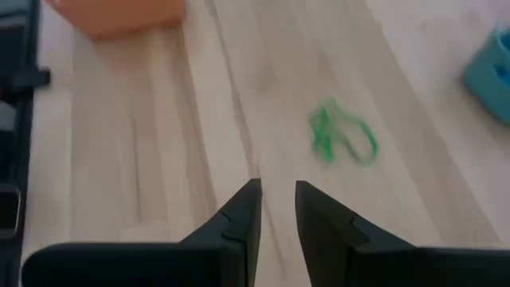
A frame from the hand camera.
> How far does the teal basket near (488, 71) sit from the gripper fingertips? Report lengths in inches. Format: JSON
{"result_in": 10.5}
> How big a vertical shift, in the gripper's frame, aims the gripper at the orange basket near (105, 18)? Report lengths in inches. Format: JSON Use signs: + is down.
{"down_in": -3.5}
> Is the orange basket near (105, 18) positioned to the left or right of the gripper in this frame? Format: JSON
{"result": "left"}
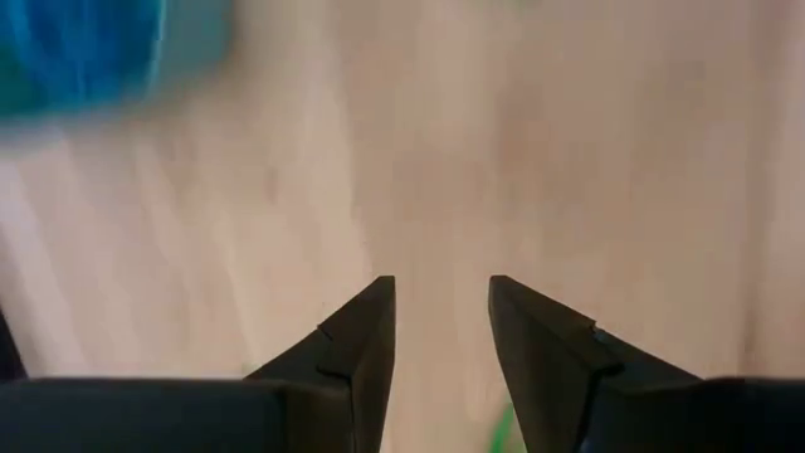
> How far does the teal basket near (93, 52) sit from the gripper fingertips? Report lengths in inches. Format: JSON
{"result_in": 8.6}
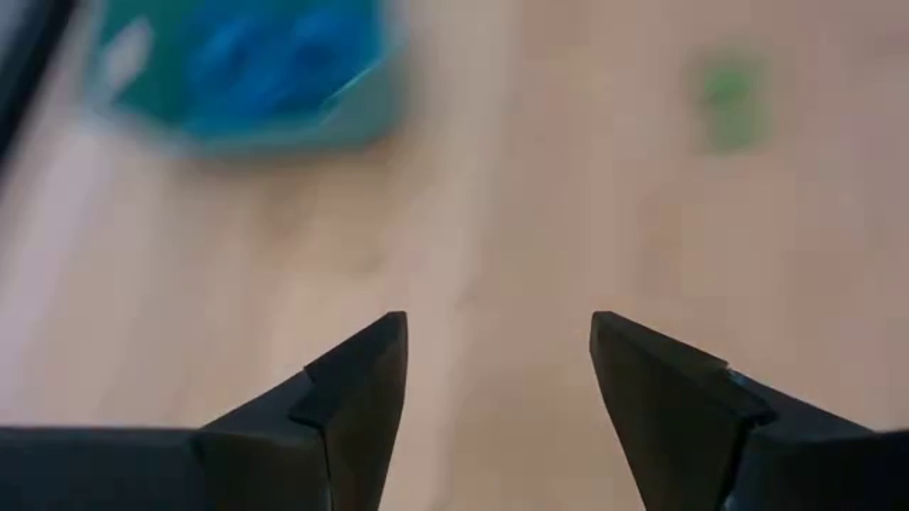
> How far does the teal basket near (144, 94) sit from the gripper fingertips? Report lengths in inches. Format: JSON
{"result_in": 10.4}
